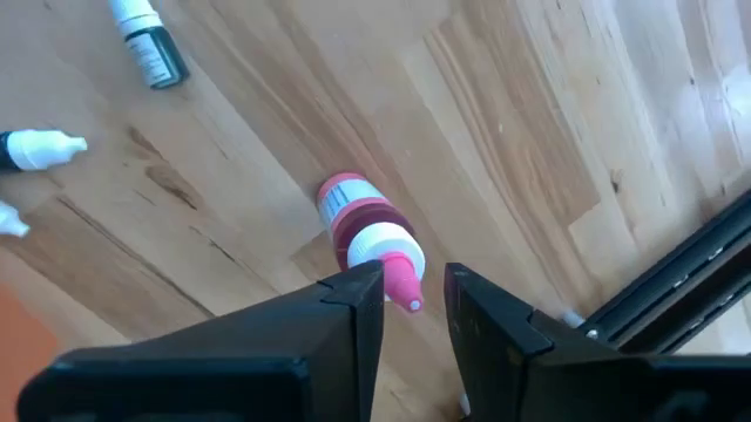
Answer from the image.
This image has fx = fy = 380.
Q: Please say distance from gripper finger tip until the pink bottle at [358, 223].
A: I estimate 4.6 centimeters.
